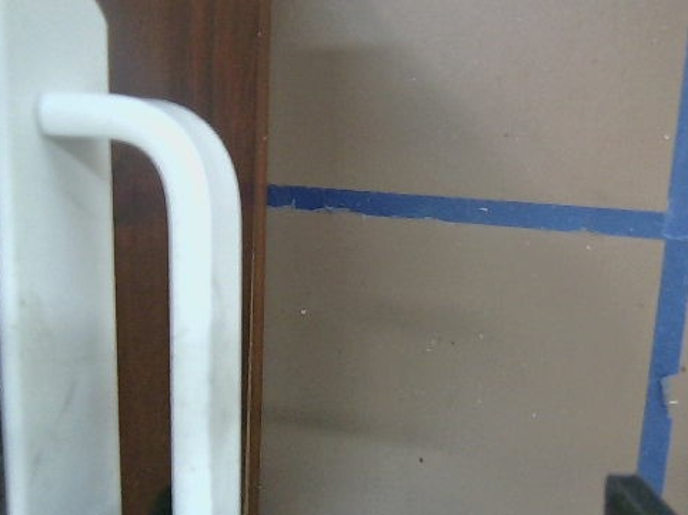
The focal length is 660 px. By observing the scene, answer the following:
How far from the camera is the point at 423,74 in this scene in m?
0.249

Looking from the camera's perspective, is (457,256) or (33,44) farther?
(457,256)

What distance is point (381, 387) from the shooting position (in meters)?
0.271

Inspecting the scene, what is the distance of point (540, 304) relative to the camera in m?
0.248

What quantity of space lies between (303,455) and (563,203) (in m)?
0.150

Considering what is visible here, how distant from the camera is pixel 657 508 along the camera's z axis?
4.99 inches

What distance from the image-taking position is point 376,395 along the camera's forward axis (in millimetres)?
272

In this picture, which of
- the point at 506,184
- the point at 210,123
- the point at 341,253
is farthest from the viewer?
the point at 341,253

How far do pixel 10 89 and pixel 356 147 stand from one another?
0.161 meters

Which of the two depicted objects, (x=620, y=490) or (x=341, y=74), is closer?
(x=620, y=490)

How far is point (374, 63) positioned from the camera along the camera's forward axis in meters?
0.254

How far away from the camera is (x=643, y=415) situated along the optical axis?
0.795ft

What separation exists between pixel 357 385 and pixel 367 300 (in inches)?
1.44

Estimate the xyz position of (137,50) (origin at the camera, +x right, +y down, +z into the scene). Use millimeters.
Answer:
(-51, -52, 165)

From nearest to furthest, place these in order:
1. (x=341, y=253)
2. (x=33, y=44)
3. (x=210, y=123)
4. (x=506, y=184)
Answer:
(x=33, y=44)
(x=210, y=123)
(x=506, y=184)
(x=341, y=253)

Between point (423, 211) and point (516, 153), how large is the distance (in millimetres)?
41

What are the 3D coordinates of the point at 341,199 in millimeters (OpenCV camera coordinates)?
(-1, -23, 265)

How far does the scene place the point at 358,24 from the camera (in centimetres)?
25.4

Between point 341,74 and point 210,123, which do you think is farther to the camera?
point 341,74

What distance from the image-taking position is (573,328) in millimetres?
246

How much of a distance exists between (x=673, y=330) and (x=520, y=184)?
7.5 centimetres

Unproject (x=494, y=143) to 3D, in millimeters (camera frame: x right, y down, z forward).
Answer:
(56, -42, 245)

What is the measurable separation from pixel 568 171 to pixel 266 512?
19.3cm
